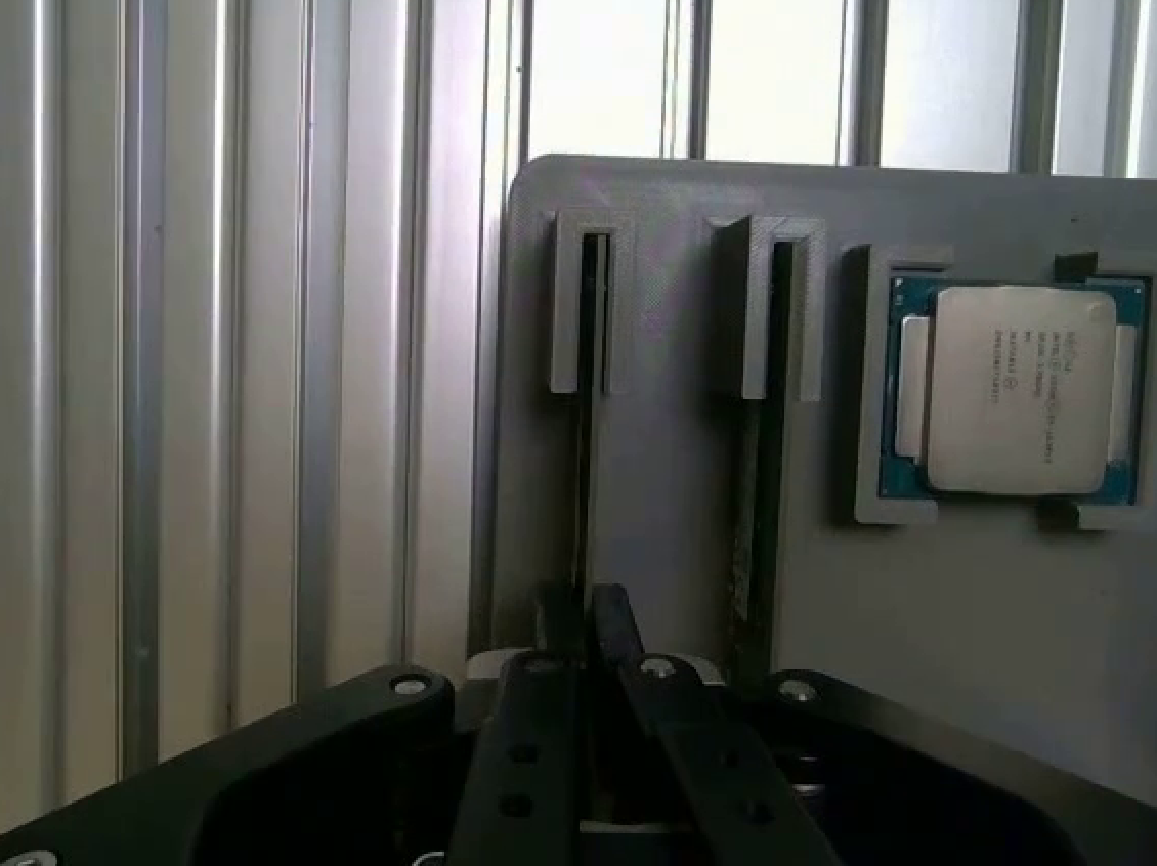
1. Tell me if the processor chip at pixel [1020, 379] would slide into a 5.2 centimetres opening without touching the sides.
Yes.
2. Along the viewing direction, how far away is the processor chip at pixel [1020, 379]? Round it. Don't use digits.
Sixteen centimetres.
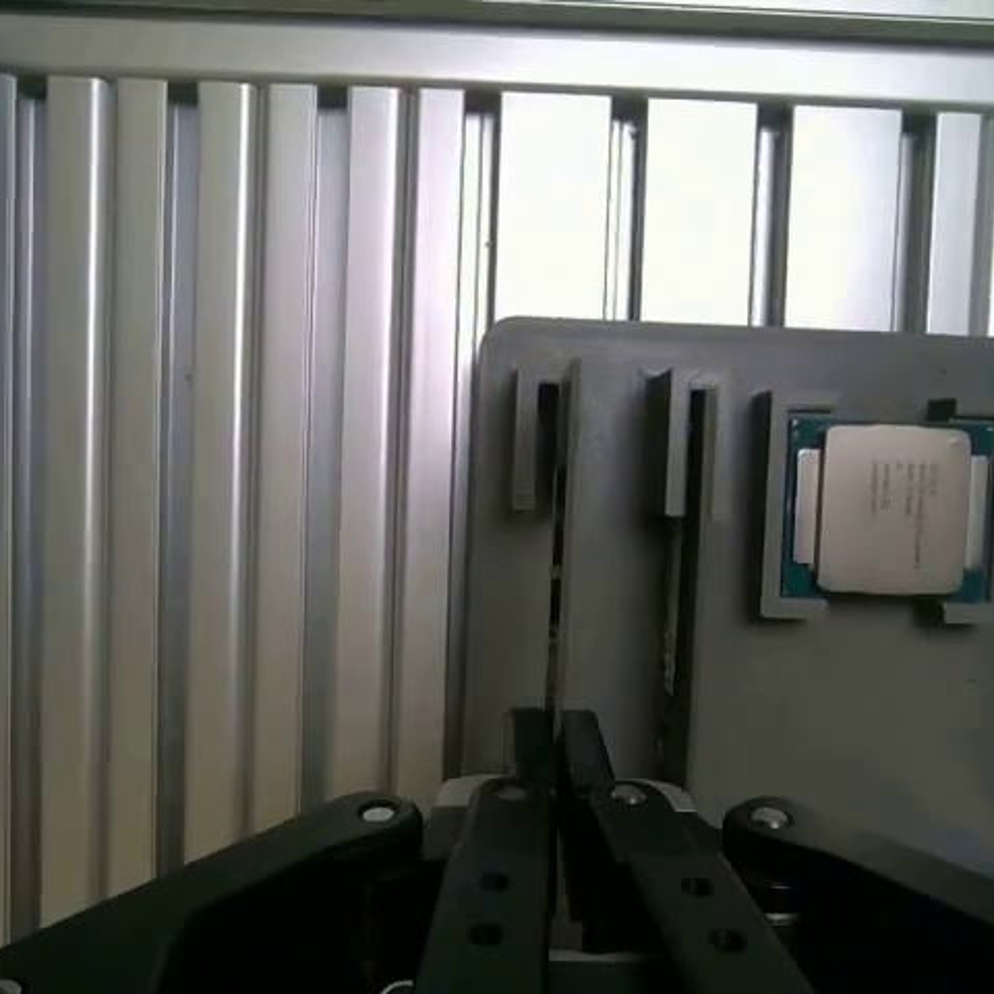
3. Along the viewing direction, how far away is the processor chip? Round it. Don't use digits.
Twenty centimetres.
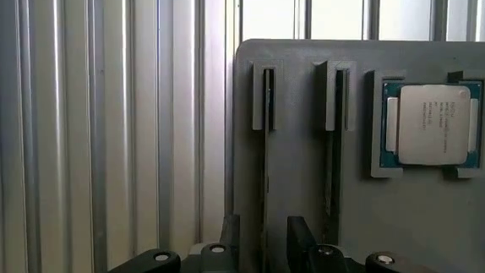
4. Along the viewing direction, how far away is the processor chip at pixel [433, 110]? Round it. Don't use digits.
Seventeen centimetres.
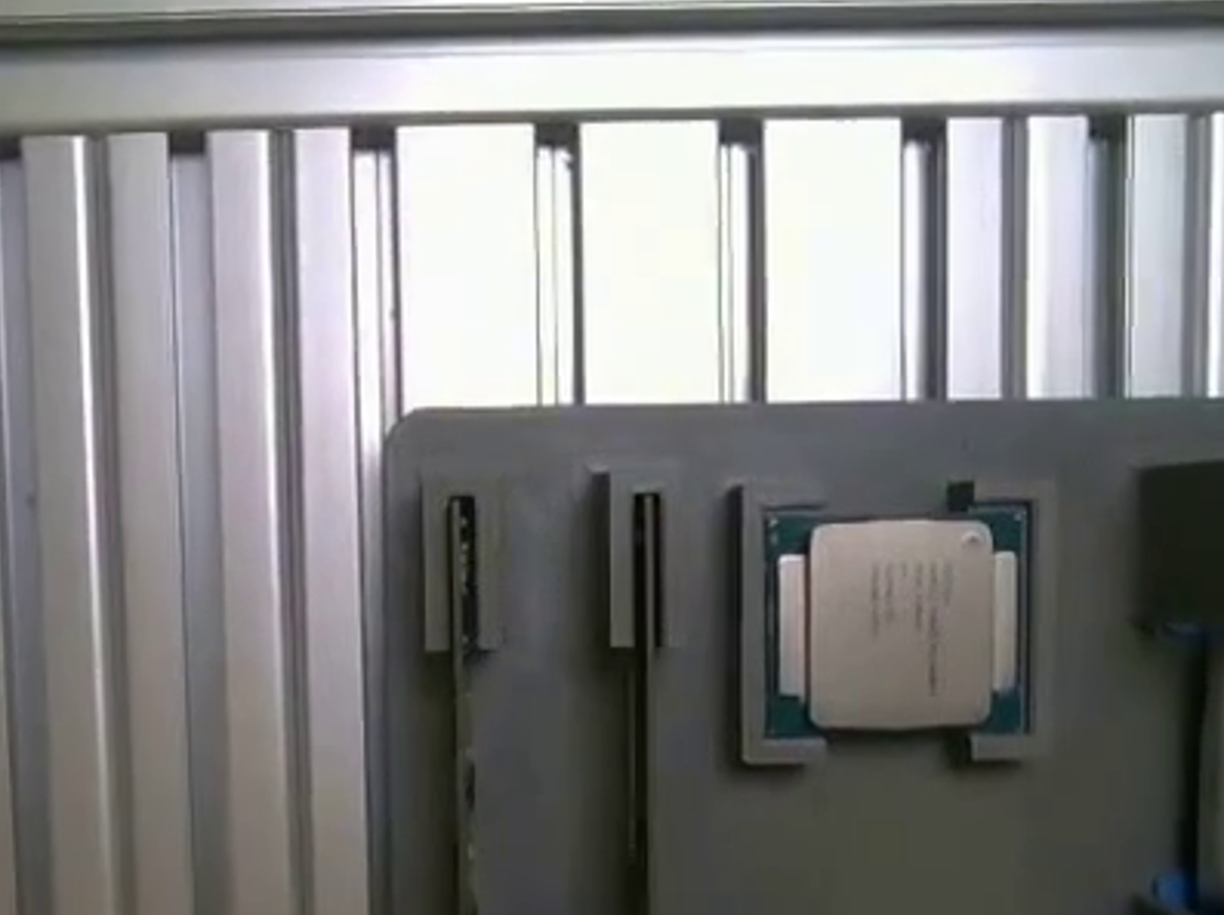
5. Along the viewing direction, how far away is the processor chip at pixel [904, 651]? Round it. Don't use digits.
Twenty-five centimetres.
